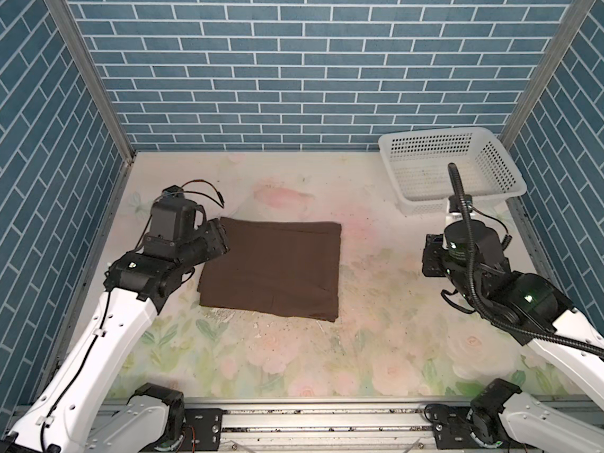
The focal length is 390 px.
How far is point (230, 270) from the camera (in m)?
0.937
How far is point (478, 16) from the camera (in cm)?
93.3
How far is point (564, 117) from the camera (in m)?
0.979
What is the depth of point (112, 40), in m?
0.977
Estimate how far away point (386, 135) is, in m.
1.153
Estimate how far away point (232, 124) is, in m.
1.188
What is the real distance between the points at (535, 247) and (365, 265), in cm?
49.4
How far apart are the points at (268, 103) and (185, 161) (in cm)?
32.7
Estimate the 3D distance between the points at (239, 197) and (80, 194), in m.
0.410
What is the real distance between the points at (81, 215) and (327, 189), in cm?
66.9
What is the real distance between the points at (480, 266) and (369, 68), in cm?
66.1
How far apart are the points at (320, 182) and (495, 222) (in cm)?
49.9
